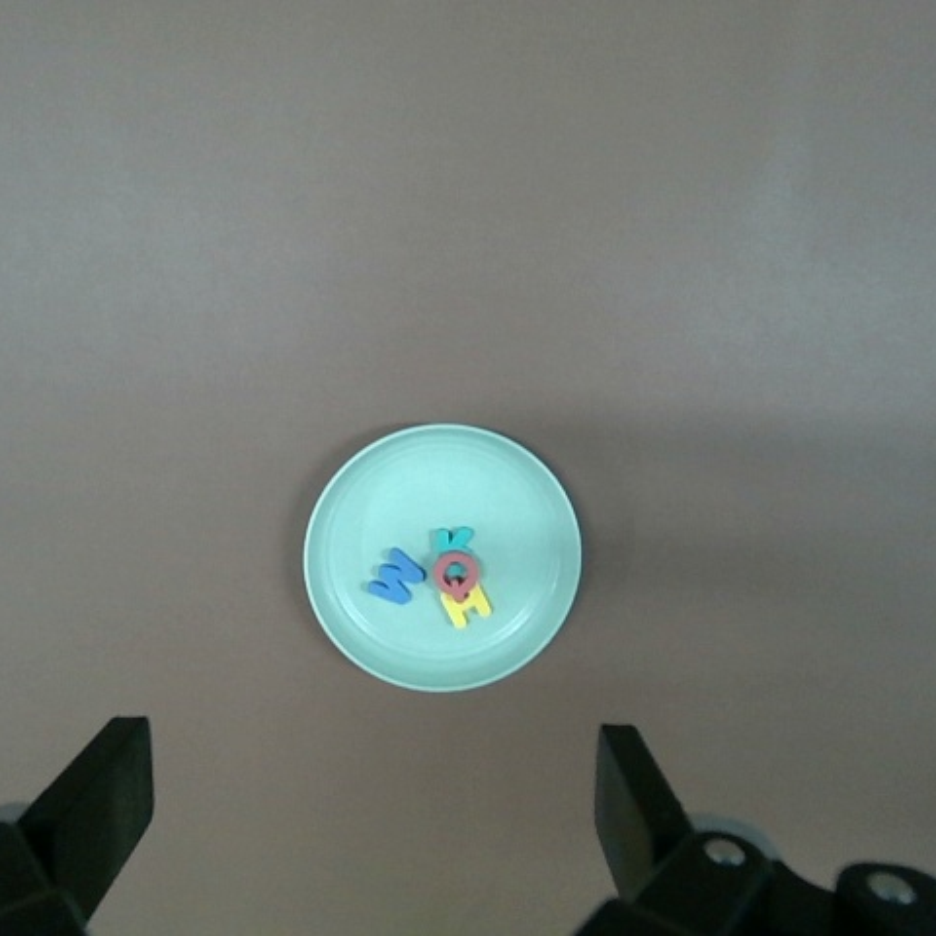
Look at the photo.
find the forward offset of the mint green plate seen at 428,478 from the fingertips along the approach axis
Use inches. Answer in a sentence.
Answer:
Along the gripper's pointing direction, the mint green plate seen at 428,478 lies ahead of the fingertips by 15.5 inches.
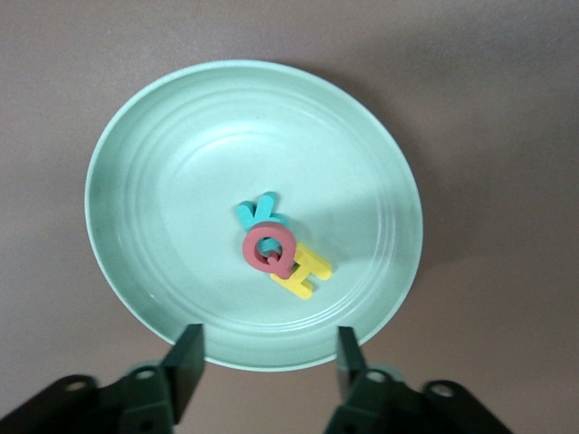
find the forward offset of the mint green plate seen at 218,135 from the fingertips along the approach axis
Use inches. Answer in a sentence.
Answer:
Along the gripper's pointing direction, the mint green plate seen at 218,135 lies ahead of the fingertips by 2.0 inches.
